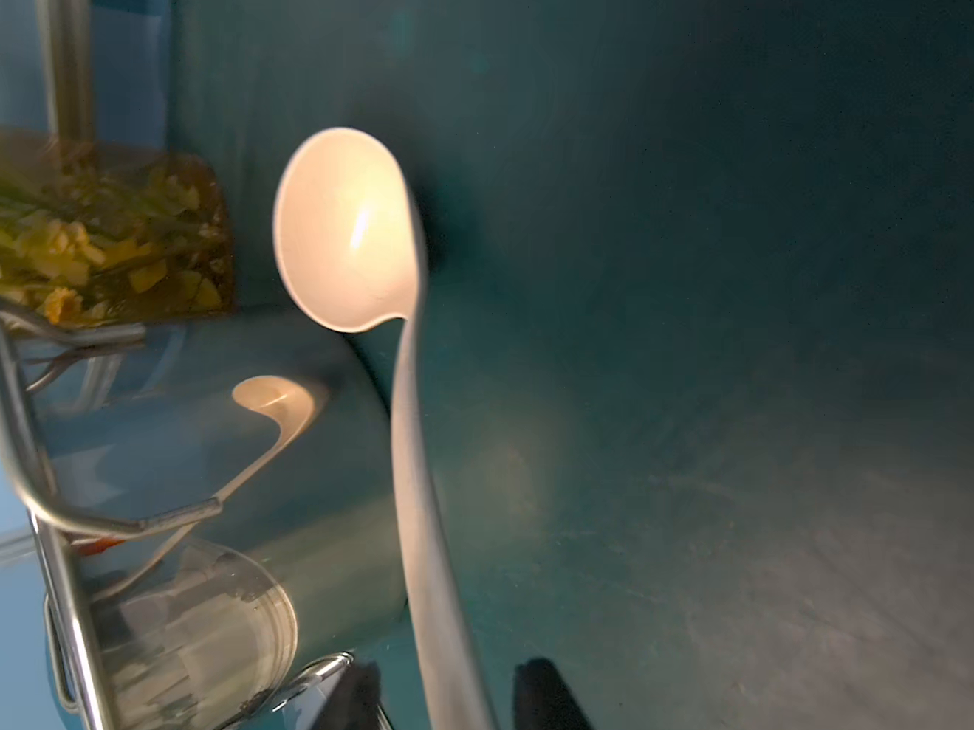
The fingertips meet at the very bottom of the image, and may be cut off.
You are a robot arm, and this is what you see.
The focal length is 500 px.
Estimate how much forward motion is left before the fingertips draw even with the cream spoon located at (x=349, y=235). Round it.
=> 0.20 m
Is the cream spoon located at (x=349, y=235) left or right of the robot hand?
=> Left
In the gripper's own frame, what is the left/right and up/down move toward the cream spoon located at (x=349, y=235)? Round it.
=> 0.05 m to the left; 0.05 m up
